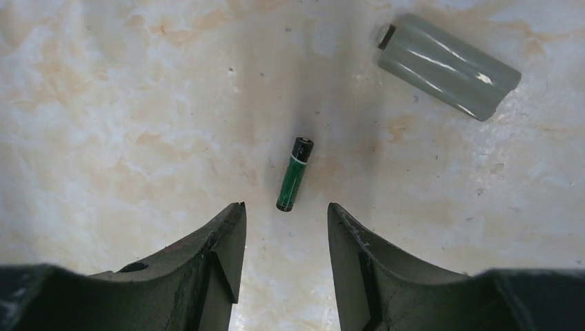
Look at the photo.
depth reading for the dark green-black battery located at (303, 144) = 15.7cm
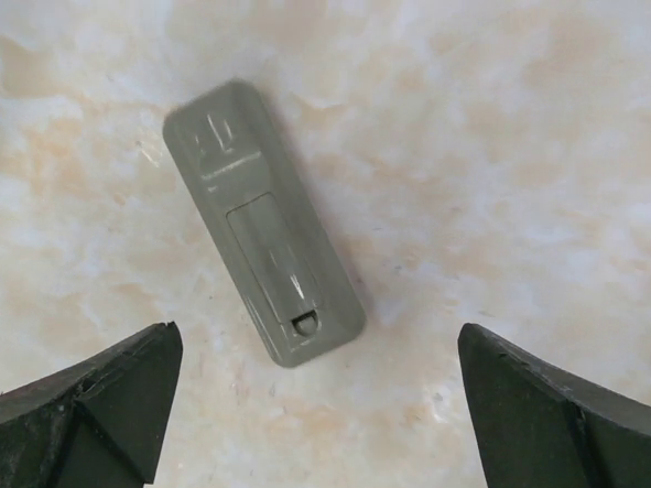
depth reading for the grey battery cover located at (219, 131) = 22.3cm
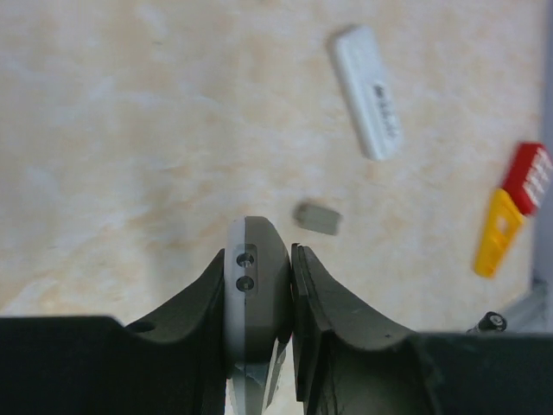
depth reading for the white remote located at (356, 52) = 35.1cm
